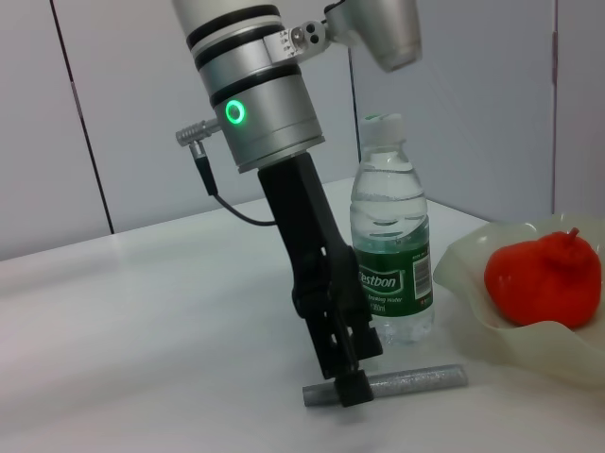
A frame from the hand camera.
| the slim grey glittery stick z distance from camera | 15.9 inches |
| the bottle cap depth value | 16.0 inches |
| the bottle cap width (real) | 0.8 inches |
